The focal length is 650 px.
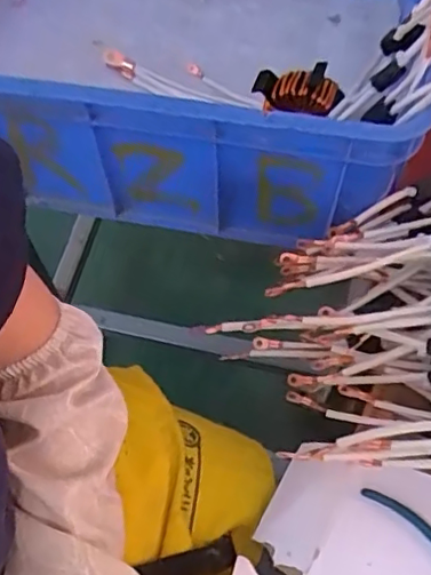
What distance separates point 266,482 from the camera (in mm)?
576

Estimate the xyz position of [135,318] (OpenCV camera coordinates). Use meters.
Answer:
(-0.151, 0.060, 1.208)

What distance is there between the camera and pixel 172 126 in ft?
1.96

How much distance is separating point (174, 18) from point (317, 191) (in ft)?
1.31

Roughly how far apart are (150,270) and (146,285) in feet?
0.14

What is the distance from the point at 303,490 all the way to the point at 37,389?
26.9 cm

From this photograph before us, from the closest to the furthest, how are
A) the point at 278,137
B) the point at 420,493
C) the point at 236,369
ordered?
the point at 420,493 < the point at 278,137 < the point at 236,369

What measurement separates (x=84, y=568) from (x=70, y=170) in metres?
0.47

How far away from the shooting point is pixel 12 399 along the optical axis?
1.212 feet

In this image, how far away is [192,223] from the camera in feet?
2.40

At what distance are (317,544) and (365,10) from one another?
684 millimetres

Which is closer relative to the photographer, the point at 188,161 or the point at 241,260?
the point at 188,161

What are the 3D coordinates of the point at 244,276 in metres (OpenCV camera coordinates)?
(0.069, -0.025, 1.594)

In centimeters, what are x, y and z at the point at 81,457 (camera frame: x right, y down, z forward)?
(-8.1, 10.4, 38.1)

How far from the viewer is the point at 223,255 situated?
157.8cm

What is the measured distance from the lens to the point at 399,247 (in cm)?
57.4

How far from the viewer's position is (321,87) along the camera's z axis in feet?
2.32

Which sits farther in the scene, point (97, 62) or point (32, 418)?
point (97, 62)

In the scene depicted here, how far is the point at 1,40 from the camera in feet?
3.13

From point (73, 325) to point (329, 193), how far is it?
345mm

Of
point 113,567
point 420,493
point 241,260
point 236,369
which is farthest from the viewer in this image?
point 241,260

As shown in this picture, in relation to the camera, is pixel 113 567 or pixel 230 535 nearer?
pixel 113 567

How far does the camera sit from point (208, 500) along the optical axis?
0.56 metres
